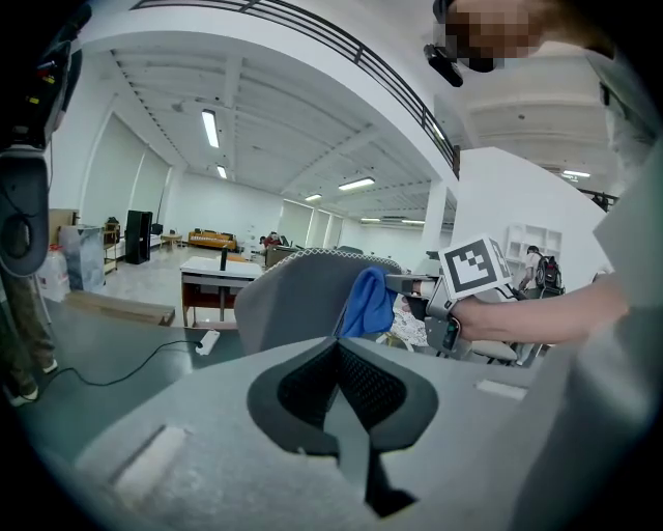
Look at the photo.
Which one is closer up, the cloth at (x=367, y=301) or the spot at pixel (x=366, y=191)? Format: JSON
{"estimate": "cloth at (x=367, y=301)"}
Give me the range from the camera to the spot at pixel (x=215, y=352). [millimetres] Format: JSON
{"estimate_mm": 804}
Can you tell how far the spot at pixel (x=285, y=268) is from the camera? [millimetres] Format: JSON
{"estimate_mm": 244}
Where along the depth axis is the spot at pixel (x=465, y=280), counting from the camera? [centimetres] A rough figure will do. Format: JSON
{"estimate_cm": 16}
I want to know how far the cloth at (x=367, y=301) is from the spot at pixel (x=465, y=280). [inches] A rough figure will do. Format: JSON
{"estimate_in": 7}
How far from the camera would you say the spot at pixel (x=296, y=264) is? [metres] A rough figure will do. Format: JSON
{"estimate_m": 0.25}
